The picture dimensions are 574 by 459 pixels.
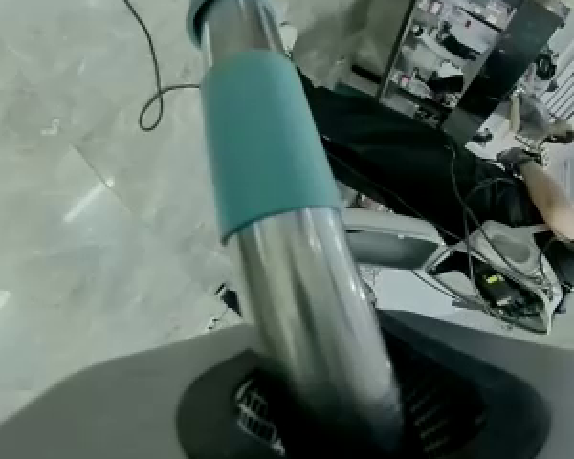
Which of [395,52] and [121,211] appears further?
[395,52]

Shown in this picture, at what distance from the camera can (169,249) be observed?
47.77 inches

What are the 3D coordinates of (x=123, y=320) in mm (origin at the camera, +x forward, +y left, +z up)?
(1223, 706, -403)

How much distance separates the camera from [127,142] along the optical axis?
0.702m

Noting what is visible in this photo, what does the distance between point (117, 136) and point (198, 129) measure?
0.286m

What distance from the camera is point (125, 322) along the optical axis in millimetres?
1245

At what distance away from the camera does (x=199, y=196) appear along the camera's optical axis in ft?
3.807

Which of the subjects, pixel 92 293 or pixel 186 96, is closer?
pixel 186 96

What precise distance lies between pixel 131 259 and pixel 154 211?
20.6 cm

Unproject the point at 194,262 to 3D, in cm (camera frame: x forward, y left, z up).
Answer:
(150.3, 47.0, -17.5)

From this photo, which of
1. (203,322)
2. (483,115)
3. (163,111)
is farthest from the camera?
(203,322)

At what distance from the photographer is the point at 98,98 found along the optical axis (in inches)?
21.84

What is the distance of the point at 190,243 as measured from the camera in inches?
52.71

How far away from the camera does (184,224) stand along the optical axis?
1.197 meters

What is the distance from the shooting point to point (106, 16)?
0.435 metres

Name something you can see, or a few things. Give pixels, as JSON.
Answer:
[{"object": "mop handle", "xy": [297, 280]}, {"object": "bare metal pole", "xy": [307, 316]}]

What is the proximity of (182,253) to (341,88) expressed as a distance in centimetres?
132.0

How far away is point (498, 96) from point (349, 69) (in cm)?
102.3
